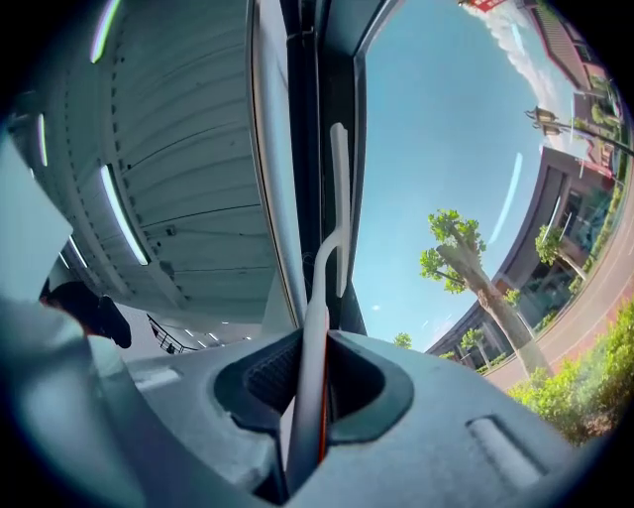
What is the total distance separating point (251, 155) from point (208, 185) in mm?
473

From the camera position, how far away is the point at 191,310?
2.019m

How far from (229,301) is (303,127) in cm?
227.4

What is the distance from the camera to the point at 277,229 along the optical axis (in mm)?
245

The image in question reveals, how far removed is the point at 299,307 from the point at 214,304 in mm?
2252

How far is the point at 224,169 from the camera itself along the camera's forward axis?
1.005m

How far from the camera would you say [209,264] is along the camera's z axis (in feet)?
5.017

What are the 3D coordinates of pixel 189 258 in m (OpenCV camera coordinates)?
(-1.553, 0.026, 1.468)

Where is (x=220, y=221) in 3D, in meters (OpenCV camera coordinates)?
(-0.938, -0.329, 1.255)

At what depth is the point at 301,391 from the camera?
7.0cm

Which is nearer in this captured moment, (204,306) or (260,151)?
(260,151)

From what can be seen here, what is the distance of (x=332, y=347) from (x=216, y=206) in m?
1.523

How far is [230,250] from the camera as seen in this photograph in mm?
1444

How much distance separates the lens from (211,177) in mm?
1025

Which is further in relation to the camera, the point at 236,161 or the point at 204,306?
the point at 204,306

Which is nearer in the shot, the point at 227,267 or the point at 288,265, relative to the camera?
the point at 288,265

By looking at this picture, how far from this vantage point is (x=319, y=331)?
0.097 m

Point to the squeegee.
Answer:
(319,283)
